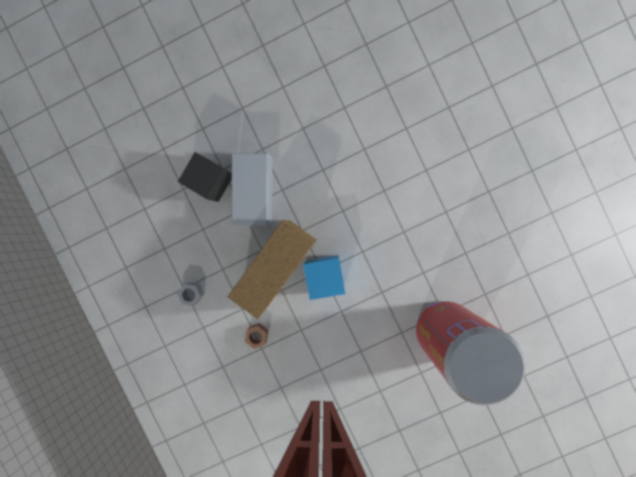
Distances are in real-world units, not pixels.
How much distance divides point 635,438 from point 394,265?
1.207 ft

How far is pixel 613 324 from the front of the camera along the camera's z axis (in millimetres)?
396

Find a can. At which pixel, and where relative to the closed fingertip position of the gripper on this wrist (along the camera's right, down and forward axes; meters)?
(471, 353), offset (0.139, 0.037, 0.175)

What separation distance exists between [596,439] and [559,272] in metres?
0.215

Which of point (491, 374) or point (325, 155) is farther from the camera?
point (325, 155)

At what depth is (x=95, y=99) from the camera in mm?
412

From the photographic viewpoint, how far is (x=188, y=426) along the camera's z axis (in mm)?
425

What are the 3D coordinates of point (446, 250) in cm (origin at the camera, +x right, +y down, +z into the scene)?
(16.0, 1.5, 40.1)

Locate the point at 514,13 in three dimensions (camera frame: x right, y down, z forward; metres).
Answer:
(0.234, -0.269, 0.386)

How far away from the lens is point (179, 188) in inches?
16.21

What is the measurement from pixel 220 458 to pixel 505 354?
0.375 meters

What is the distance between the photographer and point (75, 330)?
0.690 metres

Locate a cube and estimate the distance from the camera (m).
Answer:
(205, 178), 0.369 m

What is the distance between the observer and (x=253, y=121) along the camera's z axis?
0.404 metres

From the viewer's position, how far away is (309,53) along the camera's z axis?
398 mm

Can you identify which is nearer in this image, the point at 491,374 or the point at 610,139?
the point at 491,374

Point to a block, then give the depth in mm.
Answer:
(324,277), 367 mm

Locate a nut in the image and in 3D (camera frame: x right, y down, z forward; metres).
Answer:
[256, 342], at (-0.077, 0.131, 0.409)

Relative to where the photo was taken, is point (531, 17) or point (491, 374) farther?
point (531, 17)

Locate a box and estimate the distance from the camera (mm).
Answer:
(271, 268), 345 mm

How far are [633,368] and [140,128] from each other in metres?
0.683

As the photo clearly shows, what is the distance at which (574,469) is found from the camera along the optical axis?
40.6cm
